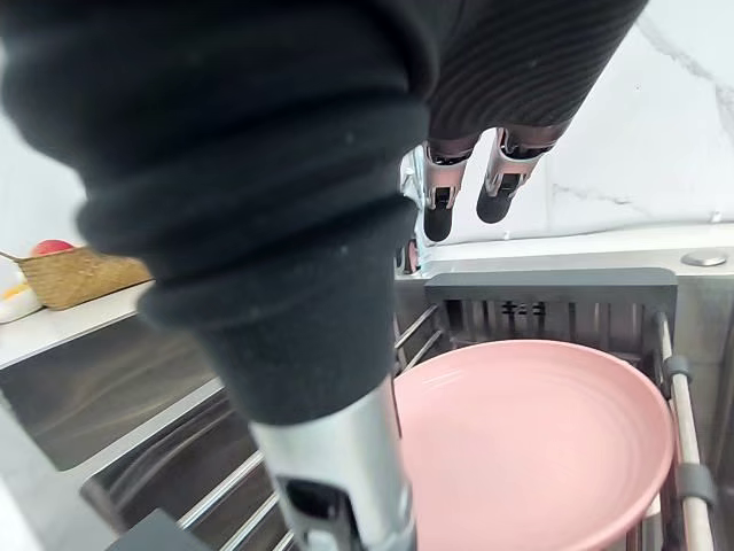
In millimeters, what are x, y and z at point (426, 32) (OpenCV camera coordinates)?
(10, -37, 49)

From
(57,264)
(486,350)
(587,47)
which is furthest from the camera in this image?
(57,264)

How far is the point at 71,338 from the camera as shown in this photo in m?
0.493

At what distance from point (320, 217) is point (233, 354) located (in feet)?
0.072

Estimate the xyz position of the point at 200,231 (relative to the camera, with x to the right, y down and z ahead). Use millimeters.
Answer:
(-17, -6, 38)

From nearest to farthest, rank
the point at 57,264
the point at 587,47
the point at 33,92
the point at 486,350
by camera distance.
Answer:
1. the point at 33,92
2. the point at 587,47
3. the point at 486,350
4. the point at 57,264

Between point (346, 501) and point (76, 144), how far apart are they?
73mm

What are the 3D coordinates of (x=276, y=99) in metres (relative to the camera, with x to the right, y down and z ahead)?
(-0.009, -0.020, 0.037)

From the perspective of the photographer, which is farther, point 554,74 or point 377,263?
point 554,74

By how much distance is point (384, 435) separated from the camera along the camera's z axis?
7.0 centimetres

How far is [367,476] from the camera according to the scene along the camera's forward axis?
0.229 ft

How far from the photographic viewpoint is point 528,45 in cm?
6.5

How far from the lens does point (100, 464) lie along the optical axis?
213 mm

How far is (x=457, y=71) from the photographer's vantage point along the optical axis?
7.2 cm

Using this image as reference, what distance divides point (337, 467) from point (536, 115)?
0.090 meters

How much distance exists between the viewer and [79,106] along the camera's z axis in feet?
0.108

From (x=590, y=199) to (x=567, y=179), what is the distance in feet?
0.111

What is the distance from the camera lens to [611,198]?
38.2 centimetres

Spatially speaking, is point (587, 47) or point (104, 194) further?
point (587, 47)

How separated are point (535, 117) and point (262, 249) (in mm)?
78

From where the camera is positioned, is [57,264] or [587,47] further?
[57,264]

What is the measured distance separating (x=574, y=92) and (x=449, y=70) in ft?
0.099

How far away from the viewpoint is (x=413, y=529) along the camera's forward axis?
0.083 metres
